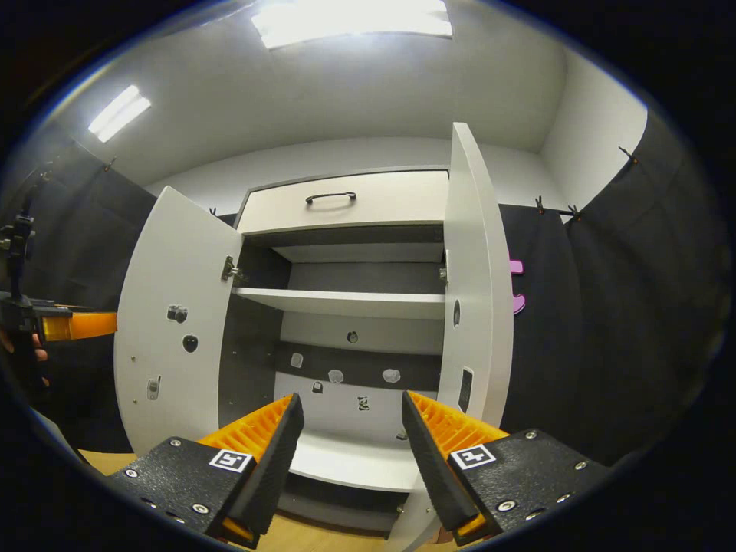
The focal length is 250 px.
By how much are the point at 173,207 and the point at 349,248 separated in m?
0.420

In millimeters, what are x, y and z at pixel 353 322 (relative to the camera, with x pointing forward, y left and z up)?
(708, 41, -155)

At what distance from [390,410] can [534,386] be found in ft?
1.650

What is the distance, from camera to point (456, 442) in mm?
78

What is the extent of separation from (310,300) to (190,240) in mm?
288

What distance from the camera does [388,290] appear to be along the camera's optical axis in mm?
664

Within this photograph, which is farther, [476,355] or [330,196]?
[330,196]

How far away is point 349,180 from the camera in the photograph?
0.538 metres

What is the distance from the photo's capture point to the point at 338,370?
2.195ft

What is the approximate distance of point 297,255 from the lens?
26.64 inches

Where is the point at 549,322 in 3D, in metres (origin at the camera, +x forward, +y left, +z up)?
(0.686, -0.656, -0.180)

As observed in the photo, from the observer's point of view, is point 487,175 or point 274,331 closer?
point 487,175

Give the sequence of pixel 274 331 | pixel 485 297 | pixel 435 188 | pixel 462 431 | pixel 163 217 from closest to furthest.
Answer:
pixel 462 431, pixel 485 297, pixel 163 217, pixel 435 188, pixel 274 331

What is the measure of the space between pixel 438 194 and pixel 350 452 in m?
0.771

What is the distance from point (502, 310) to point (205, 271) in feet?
1.681

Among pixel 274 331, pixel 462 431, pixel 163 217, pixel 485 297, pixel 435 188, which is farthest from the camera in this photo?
pixel 274 331

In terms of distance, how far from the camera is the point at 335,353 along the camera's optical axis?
2.255 ft

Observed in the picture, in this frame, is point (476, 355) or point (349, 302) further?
point (349, 302)

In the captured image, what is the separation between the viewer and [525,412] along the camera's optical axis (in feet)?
1.863

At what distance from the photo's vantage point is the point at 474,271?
0.183m

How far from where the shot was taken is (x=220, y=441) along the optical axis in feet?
0.219

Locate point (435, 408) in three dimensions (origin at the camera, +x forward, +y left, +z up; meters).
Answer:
(0.112, -0.039, -0.081)

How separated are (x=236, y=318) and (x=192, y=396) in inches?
9.85
